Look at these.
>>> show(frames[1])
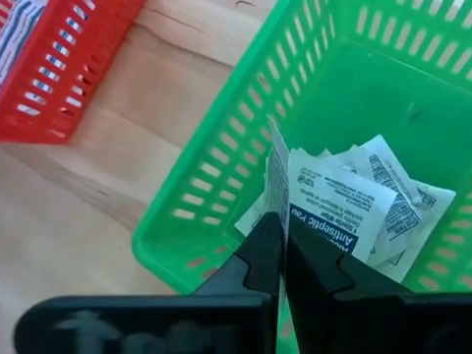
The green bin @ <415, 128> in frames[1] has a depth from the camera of 14.8 centimetres.
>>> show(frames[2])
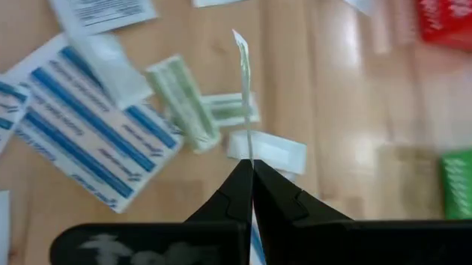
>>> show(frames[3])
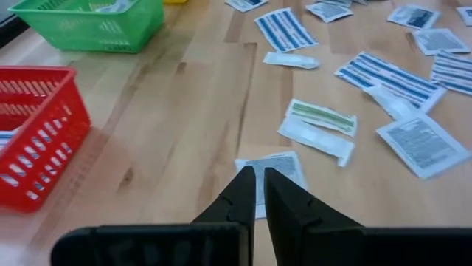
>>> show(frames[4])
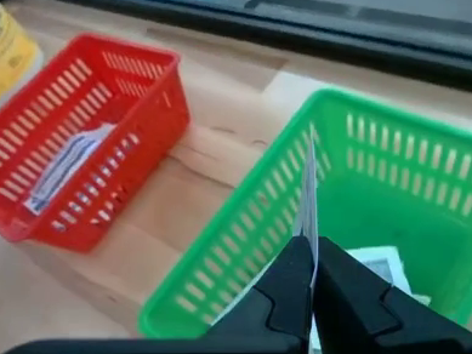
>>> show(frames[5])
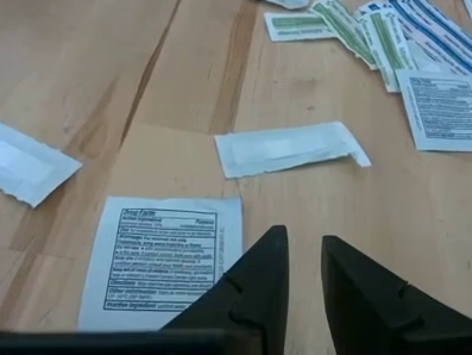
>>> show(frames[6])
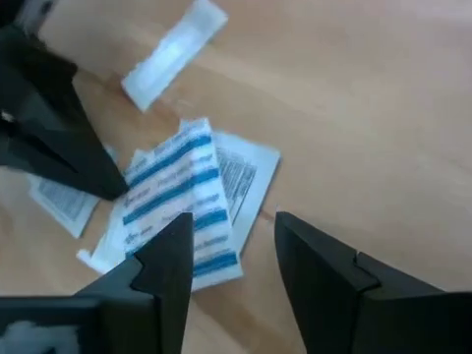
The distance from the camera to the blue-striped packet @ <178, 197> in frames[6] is 13.6 centimetres.
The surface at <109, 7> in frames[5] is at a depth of 21.2 centimetres.
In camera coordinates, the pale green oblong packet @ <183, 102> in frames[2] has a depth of 15.1 centimetres.
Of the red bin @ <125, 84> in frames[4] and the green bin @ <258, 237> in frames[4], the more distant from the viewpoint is the red bin.
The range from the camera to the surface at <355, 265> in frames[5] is 8.2 centimetres.
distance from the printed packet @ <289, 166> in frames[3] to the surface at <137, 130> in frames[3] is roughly 14.0 centimetres
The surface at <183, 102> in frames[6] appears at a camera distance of 14.7 centimetres.
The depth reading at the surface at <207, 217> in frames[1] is 14.7 centimetres.
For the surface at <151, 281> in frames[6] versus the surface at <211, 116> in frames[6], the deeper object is the surface at <211, 116> in frames[6].
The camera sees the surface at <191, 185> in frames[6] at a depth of 13.4 centimetres.
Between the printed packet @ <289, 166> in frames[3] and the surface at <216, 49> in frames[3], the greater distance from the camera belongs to the surface at <216, 49> in frames[3].
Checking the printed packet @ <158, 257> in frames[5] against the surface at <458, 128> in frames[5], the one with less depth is the printed packet @ <158, 257> in frames[5].
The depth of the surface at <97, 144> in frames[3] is 21.2 centimetres.
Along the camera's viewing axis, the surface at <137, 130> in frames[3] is 22.0 centimetres out.
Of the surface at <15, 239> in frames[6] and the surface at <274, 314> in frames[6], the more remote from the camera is the surface at <15, 239> in frames[6].
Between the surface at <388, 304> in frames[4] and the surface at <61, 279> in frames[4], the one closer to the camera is the surface at <388, 304> in frames[4].
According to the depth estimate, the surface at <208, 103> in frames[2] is 15.7 centimetres from the camera.
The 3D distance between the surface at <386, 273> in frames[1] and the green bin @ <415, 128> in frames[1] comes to 7.0 centimetres.
